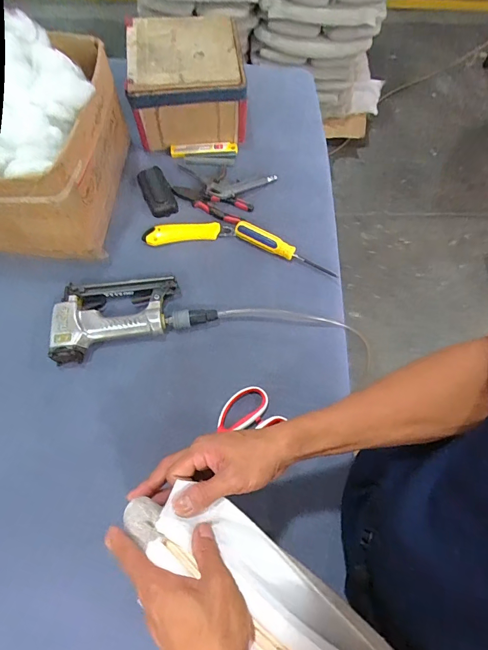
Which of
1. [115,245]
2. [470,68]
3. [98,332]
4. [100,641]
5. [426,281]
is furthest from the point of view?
[470,68]

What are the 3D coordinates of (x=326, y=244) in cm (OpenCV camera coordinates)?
(15.1, -14.9, 71.2)

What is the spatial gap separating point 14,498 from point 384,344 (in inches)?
47.13

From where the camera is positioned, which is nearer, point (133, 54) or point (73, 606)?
point (73, 606)

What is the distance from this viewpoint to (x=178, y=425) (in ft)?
1.857

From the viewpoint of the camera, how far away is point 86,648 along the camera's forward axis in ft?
1.513

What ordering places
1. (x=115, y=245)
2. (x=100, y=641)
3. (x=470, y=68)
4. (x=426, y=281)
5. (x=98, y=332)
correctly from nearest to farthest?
(x=100, y=641) < (x=98, y=332) < (x=115, y=245) < (x=426, y=281) < (x=470, y=68)

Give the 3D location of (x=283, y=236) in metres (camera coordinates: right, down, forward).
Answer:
(0.071, -0.158, 0.695)

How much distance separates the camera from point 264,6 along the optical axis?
1470 millimetres

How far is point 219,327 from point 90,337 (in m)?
0.198

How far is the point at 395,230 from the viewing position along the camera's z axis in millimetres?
1652

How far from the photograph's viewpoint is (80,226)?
61.3cm

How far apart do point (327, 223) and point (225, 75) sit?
333 millimetres

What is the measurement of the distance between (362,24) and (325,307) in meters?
1.213

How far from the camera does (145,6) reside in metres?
1.392

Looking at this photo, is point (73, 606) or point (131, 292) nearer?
point (73, 606)

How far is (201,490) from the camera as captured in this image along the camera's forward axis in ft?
1.199

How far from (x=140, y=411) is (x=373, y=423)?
0.340 metres

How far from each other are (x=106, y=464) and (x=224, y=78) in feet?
2.278

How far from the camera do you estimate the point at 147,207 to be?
28.85 inches

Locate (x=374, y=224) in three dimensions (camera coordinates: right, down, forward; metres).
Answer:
(0.564, -0.436, 1.675)

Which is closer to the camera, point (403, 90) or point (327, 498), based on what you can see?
point (327, 498)

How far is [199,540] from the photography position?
351mm
